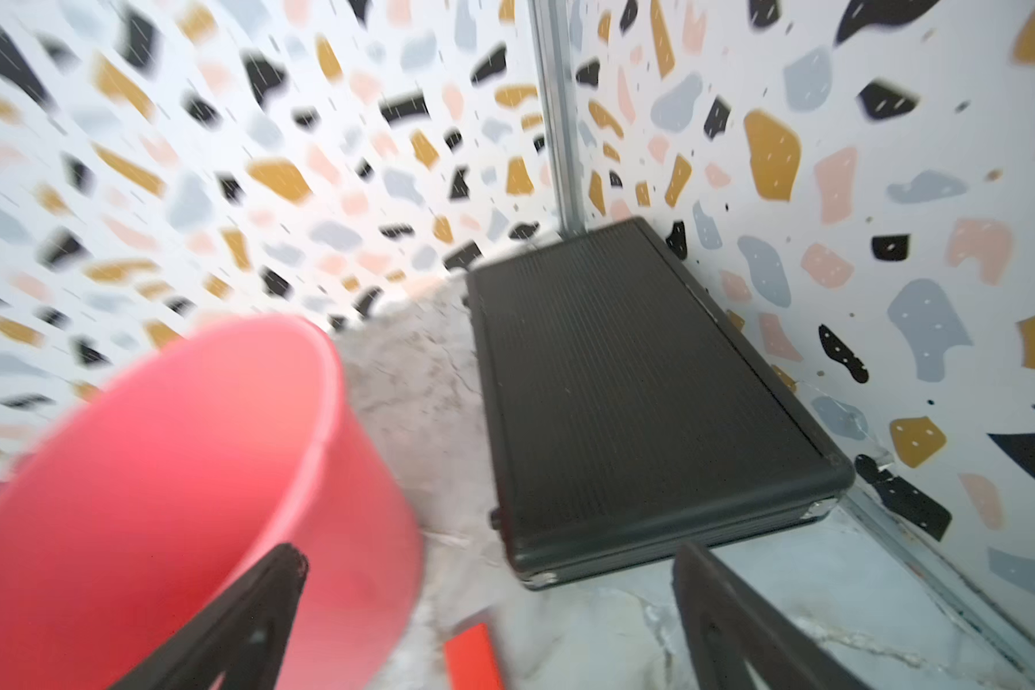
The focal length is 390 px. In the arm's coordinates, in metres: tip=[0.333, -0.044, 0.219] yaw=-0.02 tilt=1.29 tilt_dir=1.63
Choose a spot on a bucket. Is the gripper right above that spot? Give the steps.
Bucket: pixel (218, 458)
Where the gripper would land: (573, 675)
Gap right in the picture ≈ -0.252 m
Gap up in the picture ≈ 0.128 m
Picture right, in the arm's axes = (cos(yaw), sin(yaw)) = (cos(-0.02), sin(-0.02)) = (1.000, -0.020)
Picture up, in the arm's axes = (-sin(yaw), cos(yaw)) = (0.020, 1.000)
Move = gap right * picture right + gap up * picture up = -0.252 * (1.000, -0.020) + 0.128 * (0.020, 1.000) = (-0.249, 0.133) m
New position = tip + move = (0.333, -0.044) + (-0.249, 0.133) = (0.084, 0.089) m
Distance to move = sqrt((-0.249)^2 + 0.133^2) = 0.282 m
Lined up (within 0.02 m)? 0.282 >= 0.02, so no
